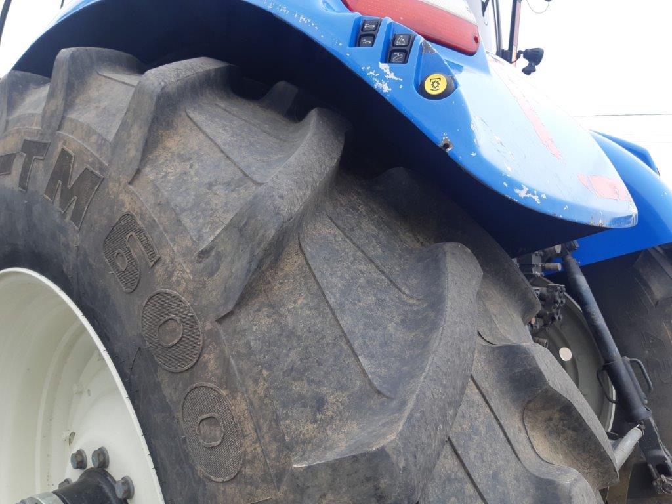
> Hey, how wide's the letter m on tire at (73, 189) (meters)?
0.06 m.
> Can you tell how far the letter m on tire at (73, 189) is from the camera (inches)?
35 in.
